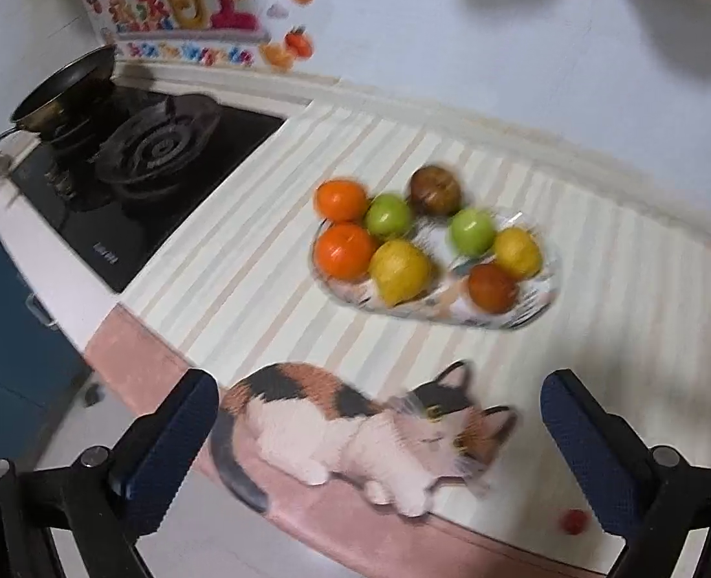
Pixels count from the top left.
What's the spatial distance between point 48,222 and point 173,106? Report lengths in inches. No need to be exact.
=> Around 13 inches, point to point.
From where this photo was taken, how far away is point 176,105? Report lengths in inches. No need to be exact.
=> Depth: 25 inches.
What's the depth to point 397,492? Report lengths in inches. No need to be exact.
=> Looks like 13 inches.
